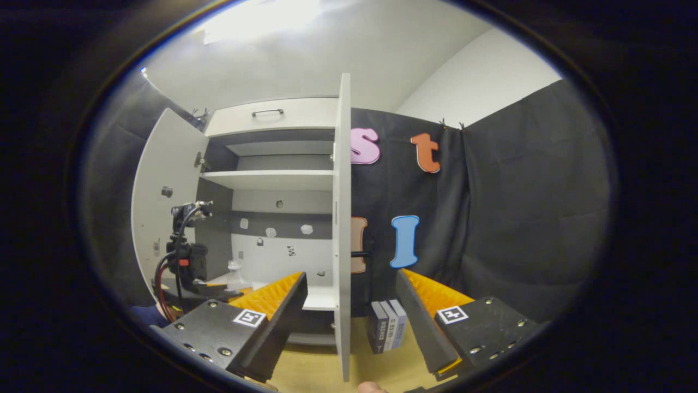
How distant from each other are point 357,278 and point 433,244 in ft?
1.307

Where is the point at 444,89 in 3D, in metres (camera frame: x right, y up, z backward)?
(0.925, 1.223, -1.206)

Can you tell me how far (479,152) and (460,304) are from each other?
995 millimetres

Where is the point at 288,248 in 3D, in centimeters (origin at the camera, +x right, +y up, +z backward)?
(-26.7, -24.0, -70.2)

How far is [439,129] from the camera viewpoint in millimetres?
926

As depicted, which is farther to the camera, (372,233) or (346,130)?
(372,233)

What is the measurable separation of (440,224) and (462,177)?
0.319 meters

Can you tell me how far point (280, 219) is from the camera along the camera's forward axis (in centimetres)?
71.5

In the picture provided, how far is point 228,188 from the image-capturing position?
2.075ft

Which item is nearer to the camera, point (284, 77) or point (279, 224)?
point (279, 224)

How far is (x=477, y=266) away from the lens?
620 mm

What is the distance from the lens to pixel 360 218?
2.482ft

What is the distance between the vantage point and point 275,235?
2.306 feet

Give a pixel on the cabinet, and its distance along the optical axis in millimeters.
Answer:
(273, 180), 526 millimeters

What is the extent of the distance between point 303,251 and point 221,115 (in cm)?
71.9

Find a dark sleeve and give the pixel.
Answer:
[143, 316]

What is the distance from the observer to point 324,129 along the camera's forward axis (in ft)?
1.660

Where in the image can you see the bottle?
(236, 274)

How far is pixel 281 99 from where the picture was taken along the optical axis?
0.508 metres
